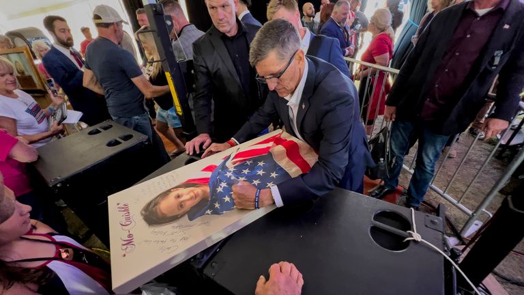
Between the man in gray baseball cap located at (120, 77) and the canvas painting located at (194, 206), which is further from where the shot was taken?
The man in gray baseball cap.
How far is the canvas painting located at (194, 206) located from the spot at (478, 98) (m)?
~1.8 meters.
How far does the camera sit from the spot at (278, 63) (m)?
~1.1 meters.
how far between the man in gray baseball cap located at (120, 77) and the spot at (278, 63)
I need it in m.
~1.6 meters.
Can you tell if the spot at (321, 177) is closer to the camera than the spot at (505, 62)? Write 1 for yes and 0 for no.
1
